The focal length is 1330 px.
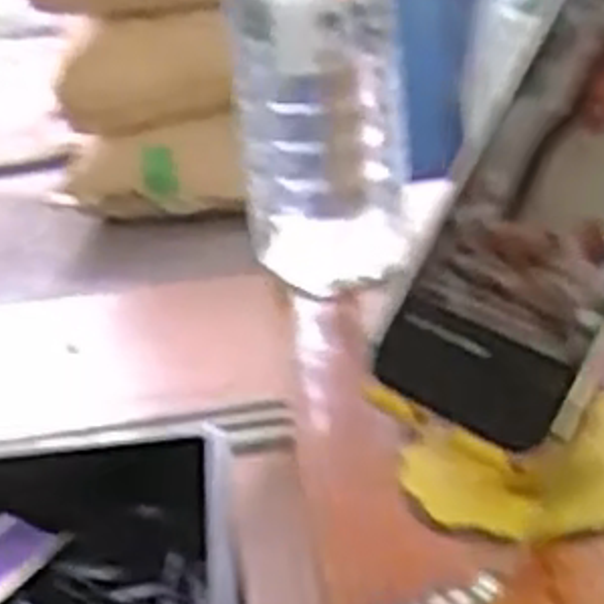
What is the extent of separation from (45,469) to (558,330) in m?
0.679

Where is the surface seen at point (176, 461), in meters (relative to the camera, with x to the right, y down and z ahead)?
(-0.095, 0.121, 1.008)

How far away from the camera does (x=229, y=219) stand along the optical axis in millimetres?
2016

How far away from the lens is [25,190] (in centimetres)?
226.2

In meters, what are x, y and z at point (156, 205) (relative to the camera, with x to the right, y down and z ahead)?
(-0.225, -0.149, 2.067)

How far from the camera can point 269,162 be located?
0.567 m

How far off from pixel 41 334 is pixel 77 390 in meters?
0.146

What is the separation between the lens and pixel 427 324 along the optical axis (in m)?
0.433

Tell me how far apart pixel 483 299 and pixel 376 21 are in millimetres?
165

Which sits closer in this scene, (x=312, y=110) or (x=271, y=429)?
(x=312, y=110)

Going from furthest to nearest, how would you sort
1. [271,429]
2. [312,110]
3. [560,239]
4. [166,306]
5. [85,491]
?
[166,306] → [271,429] → [85,491] → [312,110] → [560,239]

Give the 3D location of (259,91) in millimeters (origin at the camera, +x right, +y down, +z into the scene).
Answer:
(-18, -87, 559)

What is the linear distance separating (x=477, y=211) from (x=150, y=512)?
618 mm

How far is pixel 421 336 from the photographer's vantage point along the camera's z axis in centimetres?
43.1

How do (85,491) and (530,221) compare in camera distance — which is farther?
(85,491)

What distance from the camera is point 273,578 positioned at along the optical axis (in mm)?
1511

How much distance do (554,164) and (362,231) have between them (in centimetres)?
15.6

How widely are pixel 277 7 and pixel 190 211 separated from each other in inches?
59.97

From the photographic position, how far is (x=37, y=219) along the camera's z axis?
2.113 meters

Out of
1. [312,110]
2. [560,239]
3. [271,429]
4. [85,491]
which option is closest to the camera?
[560,239]

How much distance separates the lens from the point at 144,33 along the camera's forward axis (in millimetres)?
2044

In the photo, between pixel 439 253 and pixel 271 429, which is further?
pixel 271 429

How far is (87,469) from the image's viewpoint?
1020 millimetres
